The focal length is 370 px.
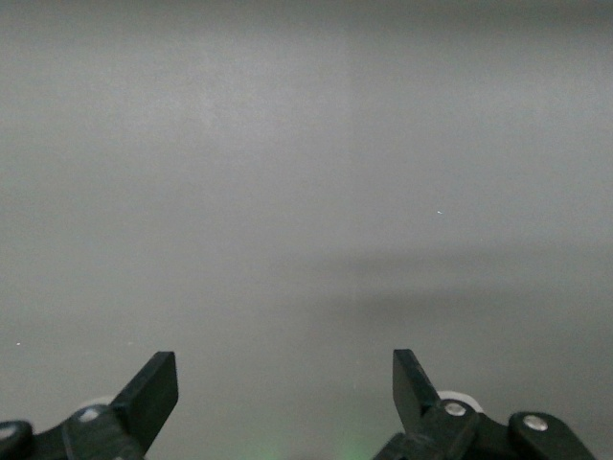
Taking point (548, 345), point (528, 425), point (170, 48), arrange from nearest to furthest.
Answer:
point (528, 425), point (170, 48), point (548, 345)

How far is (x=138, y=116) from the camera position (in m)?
0.55

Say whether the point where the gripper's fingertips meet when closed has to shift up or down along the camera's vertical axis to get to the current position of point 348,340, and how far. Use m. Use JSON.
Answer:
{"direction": "down", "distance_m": 0.115}

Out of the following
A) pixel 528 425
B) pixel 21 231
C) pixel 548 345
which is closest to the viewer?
pixel 528 425

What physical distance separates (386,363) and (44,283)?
0.58 meters

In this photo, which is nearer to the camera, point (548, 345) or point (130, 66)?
point (130, 66)

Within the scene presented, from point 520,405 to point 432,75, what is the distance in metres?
0.57

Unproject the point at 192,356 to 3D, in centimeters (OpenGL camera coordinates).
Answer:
(-19.6, -20.5, -62.3)

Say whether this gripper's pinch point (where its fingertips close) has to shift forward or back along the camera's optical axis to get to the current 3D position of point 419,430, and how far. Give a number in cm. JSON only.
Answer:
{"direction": "back", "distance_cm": 6.5}

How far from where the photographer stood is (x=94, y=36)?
1.749 ft

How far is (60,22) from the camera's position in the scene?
0.53m

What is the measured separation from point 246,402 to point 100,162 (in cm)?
45.9

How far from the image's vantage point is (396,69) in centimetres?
54.3

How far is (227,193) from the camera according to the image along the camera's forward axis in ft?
1.89

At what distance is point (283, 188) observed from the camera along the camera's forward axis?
1.882 ft

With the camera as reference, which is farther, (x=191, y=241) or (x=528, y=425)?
(x=191, y=241)

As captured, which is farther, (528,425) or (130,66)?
(130,66)

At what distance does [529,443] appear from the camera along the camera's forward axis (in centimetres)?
9.0

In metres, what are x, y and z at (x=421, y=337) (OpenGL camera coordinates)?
(0.188, -0.173, -0.619)

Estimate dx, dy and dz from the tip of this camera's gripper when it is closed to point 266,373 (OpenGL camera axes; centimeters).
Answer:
(-6.2, -17.4, -46.5)

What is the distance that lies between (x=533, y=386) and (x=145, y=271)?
2.250 ft

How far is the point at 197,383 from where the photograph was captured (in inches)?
24.91

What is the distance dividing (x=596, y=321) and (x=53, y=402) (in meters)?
0.94

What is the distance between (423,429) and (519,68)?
0.60 m

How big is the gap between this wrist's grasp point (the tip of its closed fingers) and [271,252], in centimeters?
43.2

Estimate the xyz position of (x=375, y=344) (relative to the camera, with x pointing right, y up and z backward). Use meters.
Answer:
(0.111, -0.185, -0.621)

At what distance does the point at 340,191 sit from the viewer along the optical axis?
575 millimetres
